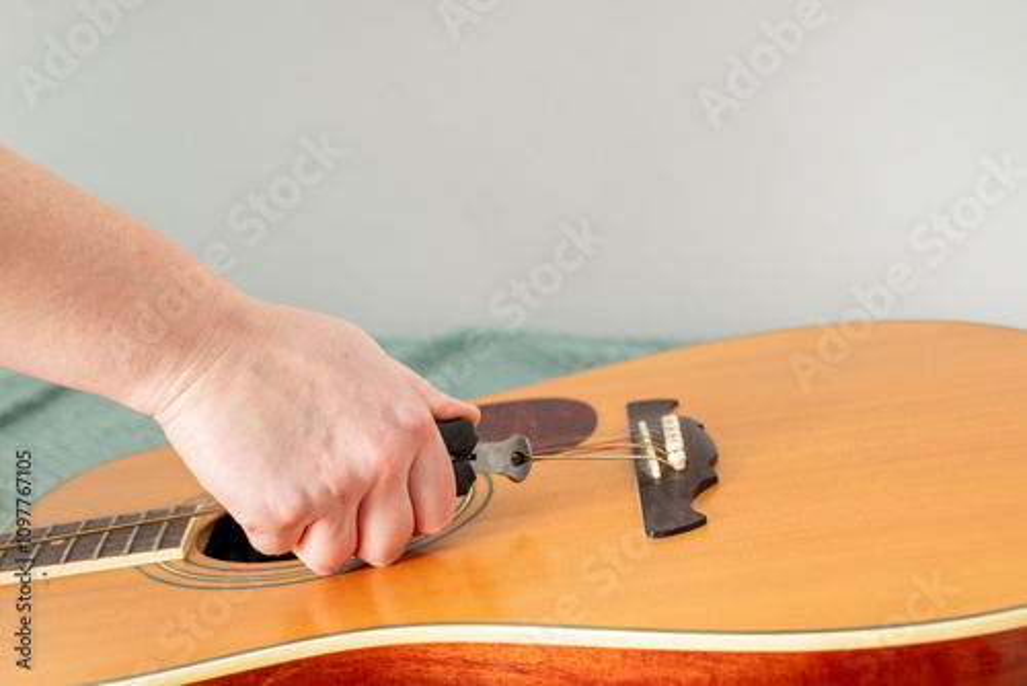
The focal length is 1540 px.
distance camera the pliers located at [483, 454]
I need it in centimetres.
The pliers located at [483, 454] lies at roughly 95.9 cm from the camera.

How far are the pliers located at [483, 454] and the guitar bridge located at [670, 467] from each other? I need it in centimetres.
The pliers located at [483, 454] and the guitar bridge located at [670, 467] are 11.8 cm apart.

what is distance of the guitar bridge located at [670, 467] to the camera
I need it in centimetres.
In camera coordinates, the guitar bridge located at [670, 467] has a depth of 96.8 cm.

